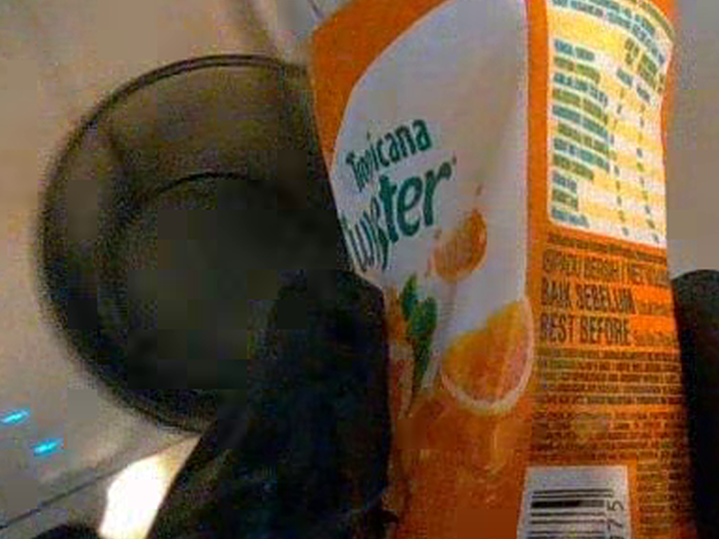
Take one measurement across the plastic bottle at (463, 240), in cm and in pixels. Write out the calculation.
True size ≈ 3.7 cm
Edge pixels: (348, 247), (666, 228)
Apparent size = √((666 − 348)² + (247 − 228)²) = 319 px
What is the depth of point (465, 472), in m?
0.071
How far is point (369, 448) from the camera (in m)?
0.073
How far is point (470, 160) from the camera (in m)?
0.078
